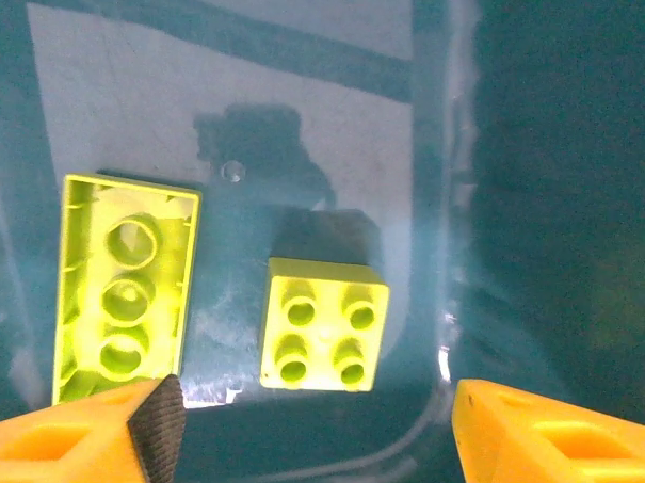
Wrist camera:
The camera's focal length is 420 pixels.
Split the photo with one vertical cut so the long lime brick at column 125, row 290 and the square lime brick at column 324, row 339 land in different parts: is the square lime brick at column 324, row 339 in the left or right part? Right
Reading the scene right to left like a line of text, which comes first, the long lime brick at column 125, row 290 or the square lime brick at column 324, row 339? The square lime brick
